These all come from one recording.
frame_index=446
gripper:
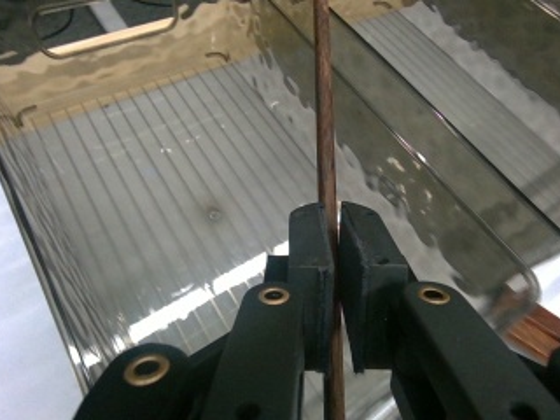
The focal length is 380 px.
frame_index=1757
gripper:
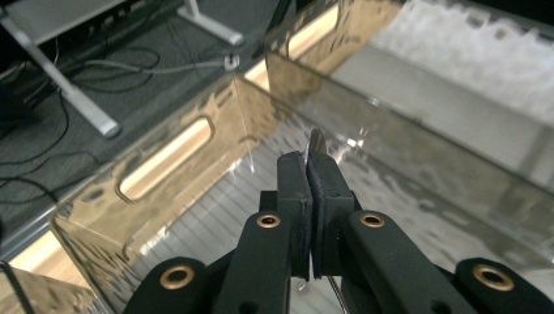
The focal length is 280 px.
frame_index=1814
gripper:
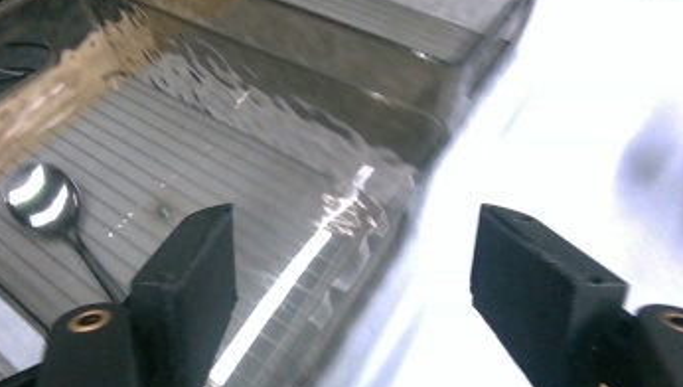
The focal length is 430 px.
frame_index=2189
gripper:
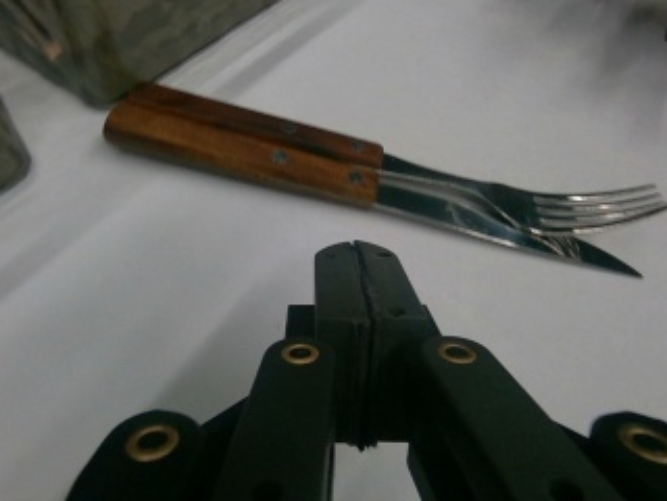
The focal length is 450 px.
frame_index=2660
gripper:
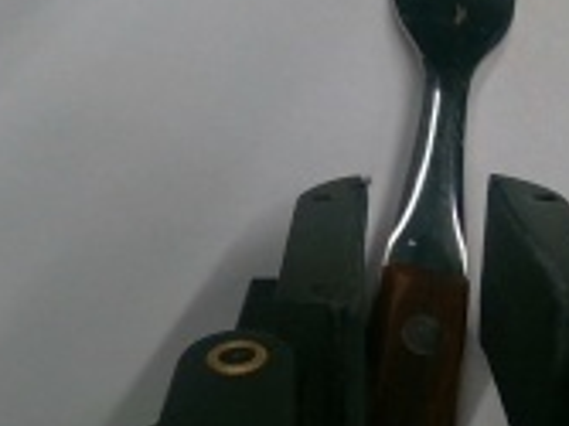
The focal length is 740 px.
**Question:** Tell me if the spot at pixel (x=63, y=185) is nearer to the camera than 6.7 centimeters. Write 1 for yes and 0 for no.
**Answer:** 0

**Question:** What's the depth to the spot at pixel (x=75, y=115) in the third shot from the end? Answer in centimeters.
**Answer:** 29.1

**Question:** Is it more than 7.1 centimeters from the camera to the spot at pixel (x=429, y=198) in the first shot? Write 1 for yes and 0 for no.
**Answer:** 1

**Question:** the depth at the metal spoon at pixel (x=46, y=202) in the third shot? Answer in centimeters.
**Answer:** 22.8

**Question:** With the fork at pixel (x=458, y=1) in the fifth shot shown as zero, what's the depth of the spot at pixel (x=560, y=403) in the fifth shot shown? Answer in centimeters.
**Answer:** -6.6

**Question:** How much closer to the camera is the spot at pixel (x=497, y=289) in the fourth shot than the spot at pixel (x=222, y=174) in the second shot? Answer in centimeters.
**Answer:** 9.1

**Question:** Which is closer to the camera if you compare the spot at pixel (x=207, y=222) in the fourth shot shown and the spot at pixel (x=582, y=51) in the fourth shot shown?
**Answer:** spot at pixel (x=207, y=222) in the fourth shot shown

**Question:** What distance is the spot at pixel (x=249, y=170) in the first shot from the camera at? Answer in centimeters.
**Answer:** 24.6

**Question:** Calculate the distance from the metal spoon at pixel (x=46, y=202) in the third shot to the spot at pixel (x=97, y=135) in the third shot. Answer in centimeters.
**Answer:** 6.9

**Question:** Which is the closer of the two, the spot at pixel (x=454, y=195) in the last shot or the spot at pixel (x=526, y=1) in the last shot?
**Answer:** spot at pixel (x=454, y=195) in the last shot

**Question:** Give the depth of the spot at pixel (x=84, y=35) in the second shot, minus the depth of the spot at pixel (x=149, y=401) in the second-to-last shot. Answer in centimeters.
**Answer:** 139.6

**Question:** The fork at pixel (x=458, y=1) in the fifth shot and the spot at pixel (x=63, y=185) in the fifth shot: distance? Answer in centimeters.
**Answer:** 7.8

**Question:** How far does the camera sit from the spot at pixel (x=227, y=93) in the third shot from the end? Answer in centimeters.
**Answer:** 26.1

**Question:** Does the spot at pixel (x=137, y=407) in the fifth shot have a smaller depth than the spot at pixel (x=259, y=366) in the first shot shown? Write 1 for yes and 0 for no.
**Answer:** 0

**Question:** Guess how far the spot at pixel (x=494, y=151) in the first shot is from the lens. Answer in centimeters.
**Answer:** 28.1

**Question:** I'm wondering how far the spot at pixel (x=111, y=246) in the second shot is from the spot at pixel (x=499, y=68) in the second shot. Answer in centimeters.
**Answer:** 36.7

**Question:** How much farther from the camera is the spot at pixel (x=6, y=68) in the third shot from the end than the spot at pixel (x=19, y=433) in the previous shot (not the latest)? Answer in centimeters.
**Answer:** 14.3

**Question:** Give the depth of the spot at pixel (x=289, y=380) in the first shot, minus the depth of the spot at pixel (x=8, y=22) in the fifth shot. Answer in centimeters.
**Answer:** -8.1

